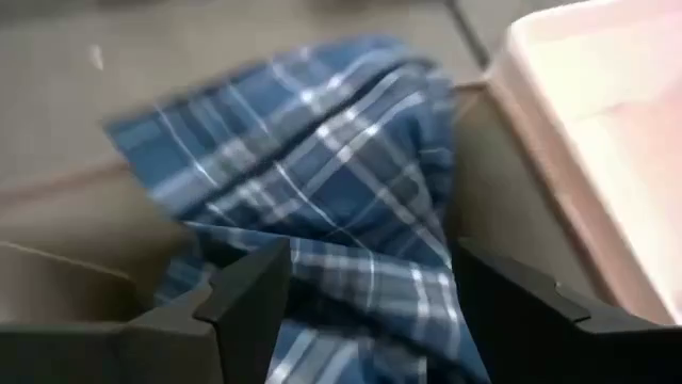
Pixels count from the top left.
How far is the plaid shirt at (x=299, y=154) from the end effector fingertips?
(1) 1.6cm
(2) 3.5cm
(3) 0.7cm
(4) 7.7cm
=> (4)
